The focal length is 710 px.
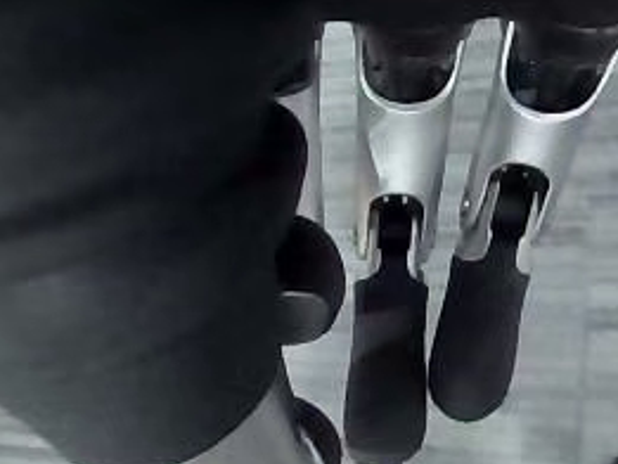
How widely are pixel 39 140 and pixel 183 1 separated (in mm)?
14

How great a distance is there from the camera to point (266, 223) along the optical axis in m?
0.071

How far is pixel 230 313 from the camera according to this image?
71 millimetres

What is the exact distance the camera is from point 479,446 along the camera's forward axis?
22.51 inches

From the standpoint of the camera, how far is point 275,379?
9.3 cm

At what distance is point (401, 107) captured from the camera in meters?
0.132

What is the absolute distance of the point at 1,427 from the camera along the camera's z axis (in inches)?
32.30

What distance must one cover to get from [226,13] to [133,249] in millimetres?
20

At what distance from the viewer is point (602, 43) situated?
0.350ft

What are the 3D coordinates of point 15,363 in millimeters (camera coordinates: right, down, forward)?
(-27, 12, 65)

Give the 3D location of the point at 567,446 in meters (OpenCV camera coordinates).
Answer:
(0.203, 0.168, 0.542)

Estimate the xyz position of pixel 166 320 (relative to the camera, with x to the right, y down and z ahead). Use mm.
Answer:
(-13, 8, 66)

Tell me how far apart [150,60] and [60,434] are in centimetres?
4.5

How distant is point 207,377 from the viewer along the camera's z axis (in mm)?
74

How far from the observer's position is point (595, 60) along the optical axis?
0.113 metres

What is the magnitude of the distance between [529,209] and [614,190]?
18.01 inches
